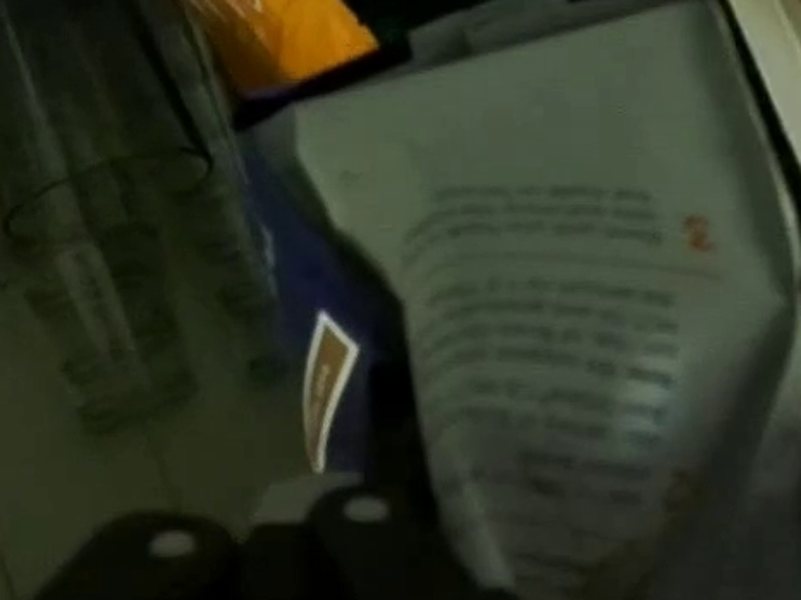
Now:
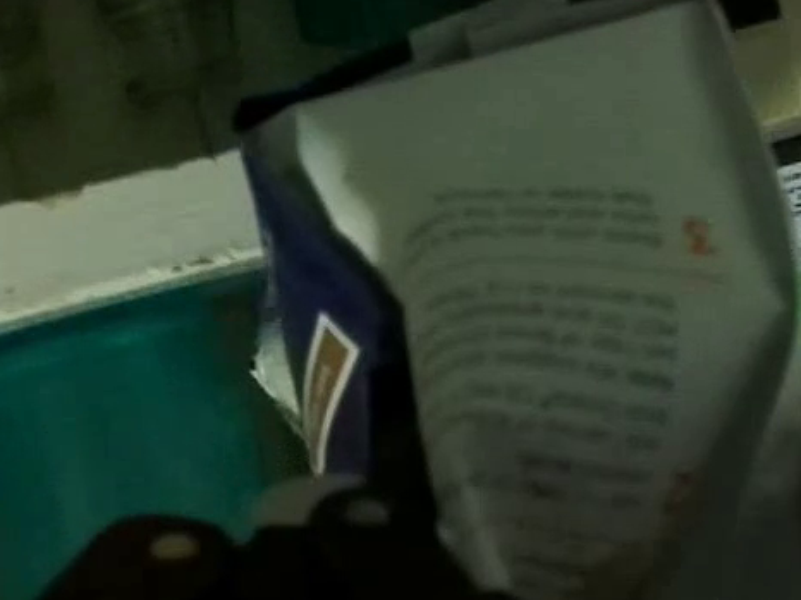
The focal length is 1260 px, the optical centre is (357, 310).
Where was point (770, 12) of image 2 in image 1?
out of view
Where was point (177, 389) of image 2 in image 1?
out of view
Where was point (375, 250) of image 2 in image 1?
moved
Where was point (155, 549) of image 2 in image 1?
on the gripper
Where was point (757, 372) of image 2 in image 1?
on the gripper
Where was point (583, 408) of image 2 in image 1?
moved
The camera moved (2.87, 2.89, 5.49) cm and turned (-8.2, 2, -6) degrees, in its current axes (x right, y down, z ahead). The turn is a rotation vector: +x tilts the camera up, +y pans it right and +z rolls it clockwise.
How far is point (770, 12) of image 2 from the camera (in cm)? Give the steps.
In image 1: out of view, so can't triangulate
Depth by eye ≈ 28.6 cm
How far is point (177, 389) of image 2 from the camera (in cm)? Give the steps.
In image 1: out of view, so can't triangulate
Depth by eye ≈ 32.0 cm
